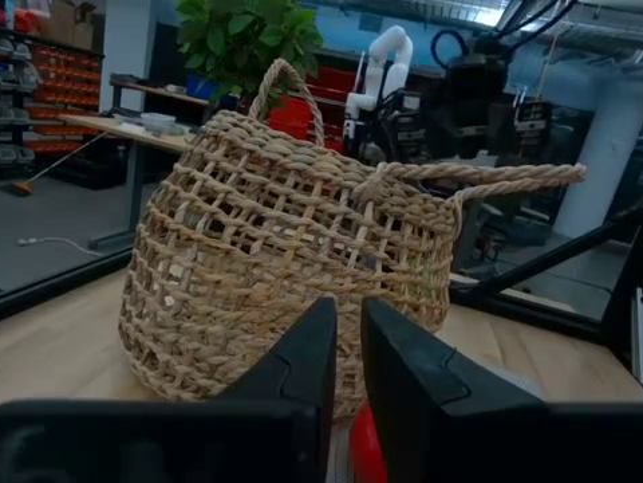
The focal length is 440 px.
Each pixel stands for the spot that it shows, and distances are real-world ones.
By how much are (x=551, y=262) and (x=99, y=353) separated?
2.222 ft

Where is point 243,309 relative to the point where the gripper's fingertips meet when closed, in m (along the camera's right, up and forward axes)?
(-0.056, -0.021, 0.153)

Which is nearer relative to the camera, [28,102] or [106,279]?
[106,279]

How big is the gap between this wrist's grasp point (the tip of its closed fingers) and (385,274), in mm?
160

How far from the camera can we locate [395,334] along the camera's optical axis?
8.3 centimetres

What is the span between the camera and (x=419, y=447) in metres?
0.067

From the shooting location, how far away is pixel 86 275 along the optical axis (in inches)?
21.21

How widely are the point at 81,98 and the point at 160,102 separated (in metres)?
0.774

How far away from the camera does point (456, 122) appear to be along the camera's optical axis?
50.9 cm

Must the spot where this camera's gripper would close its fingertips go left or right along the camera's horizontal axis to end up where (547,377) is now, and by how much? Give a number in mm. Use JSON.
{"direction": "right", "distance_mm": 283}

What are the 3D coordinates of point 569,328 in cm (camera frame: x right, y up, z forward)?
(42.3, -14.7, 73.8)

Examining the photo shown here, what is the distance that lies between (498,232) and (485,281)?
11.053 ft

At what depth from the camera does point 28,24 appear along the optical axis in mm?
3637

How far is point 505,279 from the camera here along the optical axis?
759mm

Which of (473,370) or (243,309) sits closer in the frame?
(473,370)

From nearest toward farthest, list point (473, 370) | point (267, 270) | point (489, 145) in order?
point (473, 370) → point (267, 270) → point (489, 145)

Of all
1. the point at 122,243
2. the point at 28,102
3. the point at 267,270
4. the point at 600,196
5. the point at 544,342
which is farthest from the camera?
the point at 600,196

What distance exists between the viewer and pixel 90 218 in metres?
3.253

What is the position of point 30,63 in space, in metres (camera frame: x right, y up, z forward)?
(-2.567, 1.562, 3.757)

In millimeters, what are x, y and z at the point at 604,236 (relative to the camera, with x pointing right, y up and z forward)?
(454, 7, 697)

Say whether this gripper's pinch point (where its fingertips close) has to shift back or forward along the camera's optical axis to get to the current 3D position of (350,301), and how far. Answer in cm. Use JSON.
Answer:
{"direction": "forward", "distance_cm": 15.7}

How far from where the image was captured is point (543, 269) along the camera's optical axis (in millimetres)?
732

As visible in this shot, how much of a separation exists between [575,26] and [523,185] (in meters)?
5.577

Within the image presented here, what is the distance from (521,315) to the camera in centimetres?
74.9

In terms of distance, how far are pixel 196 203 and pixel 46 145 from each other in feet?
15.038

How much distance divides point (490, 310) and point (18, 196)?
3805 mm

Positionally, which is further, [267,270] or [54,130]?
[54,130]
